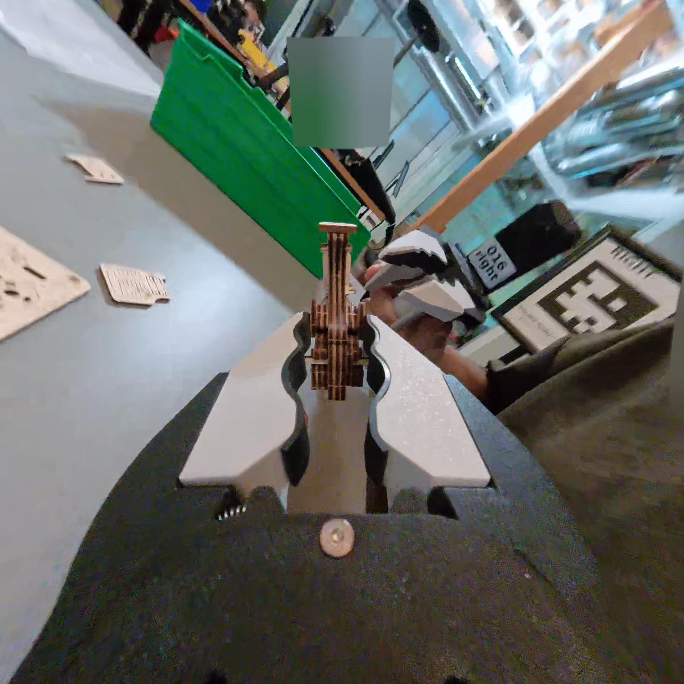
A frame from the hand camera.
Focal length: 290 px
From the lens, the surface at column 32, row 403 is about 10.9 cm away.
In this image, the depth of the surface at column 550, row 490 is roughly 6.2 cm.
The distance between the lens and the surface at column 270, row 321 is 26.8 cm.
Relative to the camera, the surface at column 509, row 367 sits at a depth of 38.6 cm.
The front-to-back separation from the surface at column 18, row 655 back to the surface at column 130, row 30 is 205.0 cm.
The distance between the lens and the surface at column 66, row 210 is 17.4 cm.
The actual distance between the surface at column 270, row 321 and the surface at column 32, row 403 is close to 17.2 cm.
